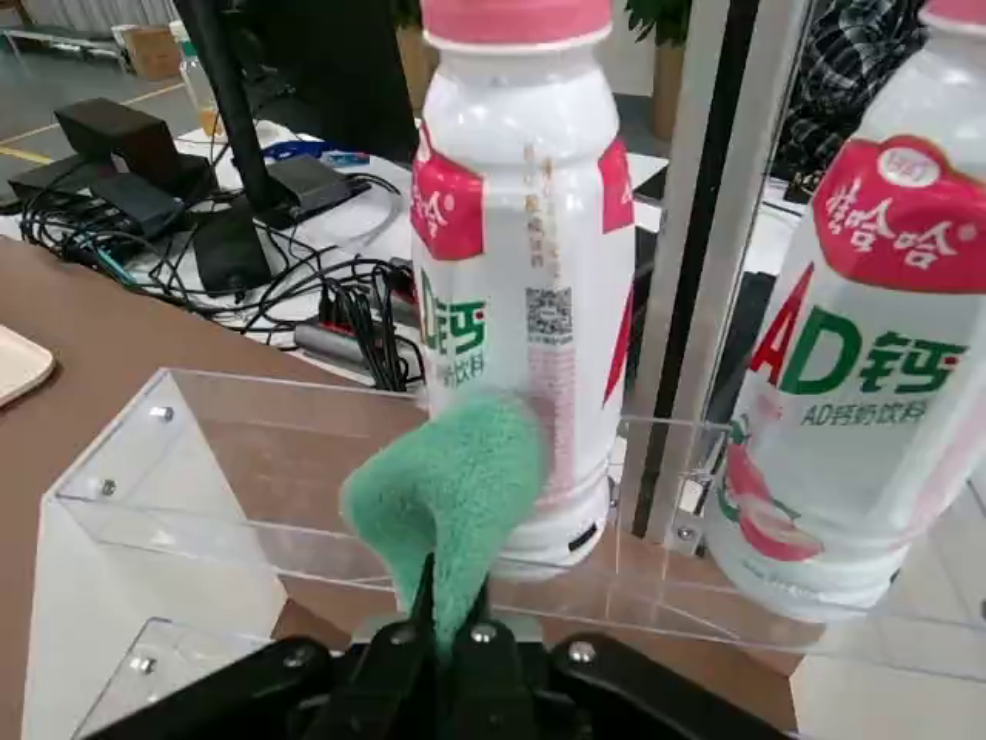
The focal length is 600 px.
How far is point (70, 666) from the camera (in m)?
0.242
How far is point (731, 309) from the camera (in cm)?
30.5
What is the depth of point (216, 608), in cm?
33.5
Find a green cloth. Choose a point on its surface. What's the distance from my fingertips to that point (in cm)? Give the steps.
Where the fingertips would meet: at (462, 581), depth ≈ 15.6 cm
Green cloth: at (449, 494), depth ≈ 14.2 cm
Ahead = object depth - fingertip depth = 14.2 - 15.6 = -1.4 cm
Right of the fingertips ≈ -0.2 cm
Down from the fingertips ≈ -2.6 cm
Straight-line distance = sqrt(ahead^2 + right^2 + down^2) = sqrt((-1.4)^2 + (-0.2)^2 + (-2.6)^2) = 3.0 cm
